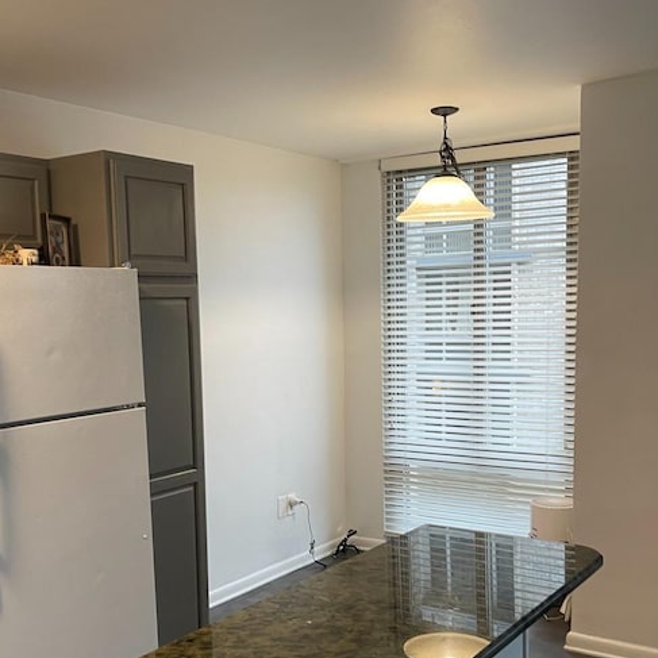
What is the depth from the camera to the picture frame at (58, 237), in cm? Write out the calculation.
Edge pixels: (58, 215), (58, 266)
True size across the line of sight ≈ 19.3 cm
Size in the image = 266 - 215 = 51 px
Focal length ≈ 870 px
Depth = focal length · true size / size in the image = 870 · 19.3 / 51 = 329.2 cm
